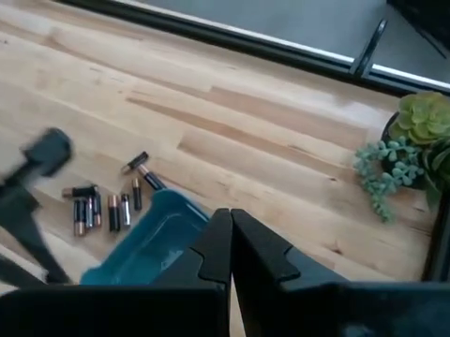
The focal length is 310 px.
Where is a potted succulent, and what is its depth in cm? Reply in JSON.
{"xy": [433, 154], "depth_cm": 30.4}
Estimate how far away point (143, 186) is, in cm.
42.2
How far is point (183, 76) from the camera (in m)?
0.475
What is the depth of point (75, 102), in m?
0.487
